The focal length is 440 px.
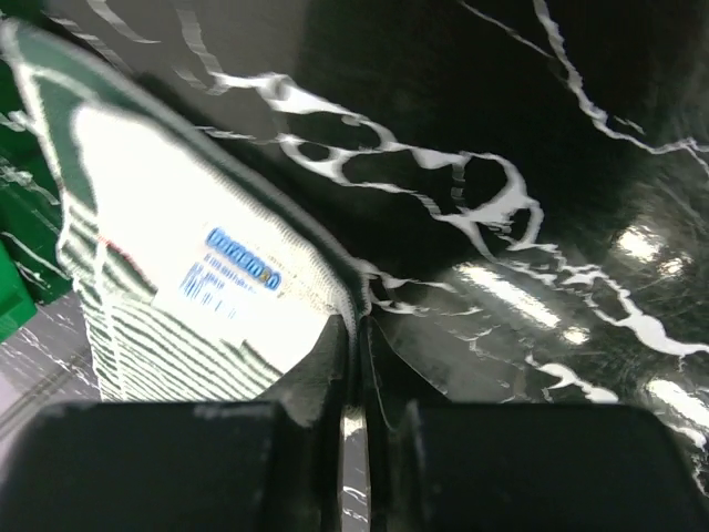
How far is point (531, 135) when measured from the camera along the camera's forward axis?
98 mm

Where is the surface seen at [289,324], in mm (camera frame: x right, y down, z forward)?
(-28, 22, 178)

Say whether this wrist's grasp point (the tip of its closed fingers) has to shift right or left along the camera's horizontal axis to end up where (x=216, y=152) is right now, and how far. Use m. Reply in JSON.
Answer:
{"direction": "left", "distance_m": 0.047}

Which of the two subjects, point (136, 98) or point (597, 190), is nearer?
point (597, 190)

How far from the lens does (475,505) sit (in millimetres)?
30

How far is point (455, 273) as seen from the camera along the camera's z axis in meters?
0.14

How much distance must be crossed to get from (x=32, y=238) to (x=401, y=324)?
267 millimetres

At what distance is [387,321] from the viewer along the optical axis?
16.6 centimetres

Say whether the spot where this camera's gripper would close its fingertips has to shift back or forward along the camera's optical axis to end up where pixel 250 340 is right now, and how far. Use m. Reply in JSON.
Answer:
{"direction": "forward", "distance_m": 0.055}

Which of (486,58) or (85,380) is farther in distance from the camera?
(85,380)

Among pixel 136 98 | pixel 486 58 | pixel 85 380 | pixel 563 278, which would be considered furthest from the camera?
pixel 85 380

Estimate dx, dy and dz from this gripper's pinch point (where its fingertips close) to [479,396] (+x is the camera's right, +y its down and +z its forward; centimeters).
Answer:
(4.9, 3.0, 2.1)

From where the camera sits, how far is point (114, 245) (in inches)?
8.24

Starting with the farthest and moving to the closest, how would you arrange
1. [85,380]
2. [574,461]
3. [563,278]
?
1. [85,380]
2. [563,278]
3. [574,461]

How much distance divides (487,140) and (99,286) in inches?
9.63

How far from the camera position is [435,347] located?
0.16 meters

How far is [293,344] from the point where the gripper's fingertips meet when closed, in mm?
47

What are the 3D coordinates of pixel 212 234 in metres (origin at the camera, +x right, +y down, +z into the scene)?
(-0.055, -0.014, 0.164)

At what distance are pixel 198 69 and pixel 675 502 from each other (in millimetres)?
144

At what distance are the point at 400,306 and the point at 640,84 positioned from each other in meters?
0.10

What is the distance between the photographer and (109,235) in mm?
206

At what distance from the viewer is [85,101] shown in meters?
0.15

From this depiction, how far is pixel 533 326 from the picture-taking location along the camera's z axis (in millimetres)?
134

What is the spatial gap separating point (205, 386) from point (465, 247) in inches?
8.35

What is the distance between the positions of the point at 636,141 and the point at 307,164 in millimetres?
86

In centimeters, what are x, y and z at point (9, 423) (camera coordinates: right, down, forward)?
(-71.9, 31.5, 88.3)

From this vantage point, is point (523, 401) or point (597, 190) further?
point (523, 401)
